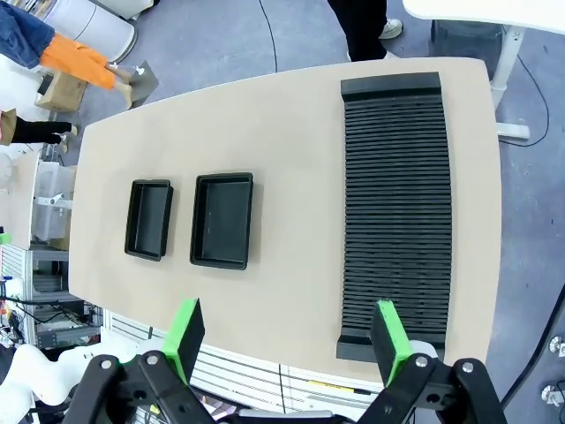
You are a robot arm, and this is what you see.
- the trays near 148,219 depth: 75 centimeters
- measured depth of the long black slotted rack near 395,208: 49 centimeters
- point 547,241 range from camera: 105 centimeters
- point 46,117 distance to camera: 277 centimeters
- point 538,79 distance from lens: 108 centimeters
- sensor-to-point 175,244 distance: 71 centimeters
